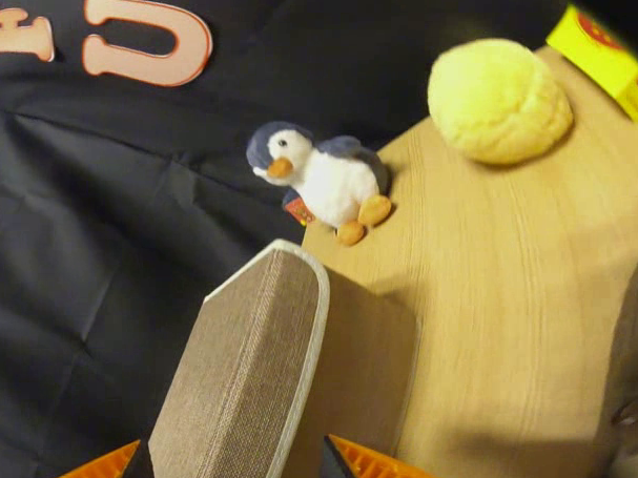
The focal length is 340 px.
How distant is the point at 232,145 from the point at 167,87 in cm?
25.3

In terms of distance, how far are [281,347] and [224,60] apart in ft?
2.134

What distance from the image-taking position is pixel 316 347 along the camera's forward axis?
0.236 meters

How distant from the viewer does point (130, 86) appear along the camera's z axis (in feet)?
2.269

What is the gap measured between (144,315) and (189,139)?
21.89 inches

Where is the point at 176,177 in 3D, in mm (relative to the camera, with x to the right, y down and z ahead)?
(-394, -218, 920)

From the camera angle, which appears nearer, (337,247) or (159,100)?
(337,247)

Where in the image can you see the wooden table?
(528, 258)

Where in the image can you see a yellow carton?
[606,59]

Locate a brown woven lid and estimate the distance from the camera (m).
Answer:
(239,395), 0.190 m

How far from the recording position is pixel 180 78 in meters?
0.656

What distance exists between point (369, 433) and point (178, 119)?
0.879 meters

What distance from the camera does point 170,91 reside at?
70.7 centimetres

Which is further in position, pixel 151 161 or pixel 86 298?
pixel 151 161

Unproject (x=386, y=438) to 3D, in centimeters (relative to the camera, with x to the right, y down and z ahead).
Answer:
(7.0, 18.9, 24.8)

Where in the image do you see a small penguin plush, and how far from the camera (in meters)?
[323, 180], 0.490 meters

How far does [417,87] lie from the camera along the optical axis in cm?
56.7

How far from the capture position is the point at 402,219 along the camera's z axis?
1.559 ft

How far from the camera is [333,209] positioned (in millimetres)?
504

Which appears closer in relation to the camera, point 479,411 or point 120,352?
point 479,411

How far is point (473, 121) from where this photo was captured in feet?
0.969
